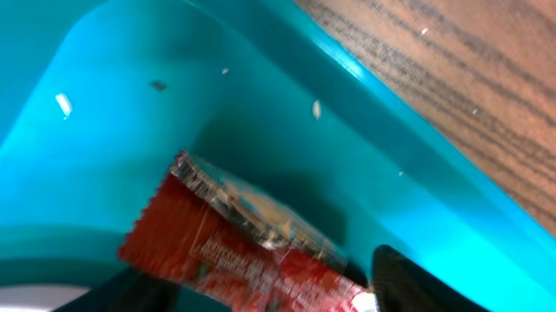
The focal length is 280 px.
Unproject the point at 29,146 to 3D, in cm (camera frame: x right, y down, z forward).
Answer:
(-8.4, -0.4, 9.5)

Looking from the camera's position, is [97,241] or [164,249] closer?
[164,249]

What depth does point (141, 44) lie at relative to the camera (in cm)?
8.9

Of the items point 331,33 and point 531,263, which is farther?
point 531,263

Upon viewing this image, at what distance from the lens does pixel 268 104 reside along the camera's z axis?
0.325 feet

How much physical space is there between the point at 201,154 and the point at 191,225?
0.124 feet

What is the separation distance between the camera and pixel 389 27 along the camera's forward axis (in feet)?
0.322

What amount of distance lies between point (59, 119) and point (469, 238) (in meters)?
0.166

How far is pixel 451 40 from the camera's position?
10.1 cm

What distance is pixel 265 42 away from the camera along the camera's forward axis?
9.3cm

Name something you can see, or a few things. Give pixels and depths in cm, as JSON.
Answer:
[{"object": "wrapper", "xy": [228, 244], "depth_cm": 7.3}]

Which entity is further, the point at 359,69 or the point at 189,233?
the point at 359,69

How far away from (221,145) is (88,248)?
0.218 feet

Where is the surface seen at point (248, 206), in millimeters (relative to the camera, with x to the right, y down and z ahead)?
(-8, 13, 77)

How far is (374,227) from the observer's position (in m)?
0.117

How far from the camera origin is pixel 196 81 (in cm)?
9.4

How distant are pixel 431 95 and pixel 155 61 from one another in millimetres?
99

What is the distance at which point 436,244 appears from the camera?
0.122 meters
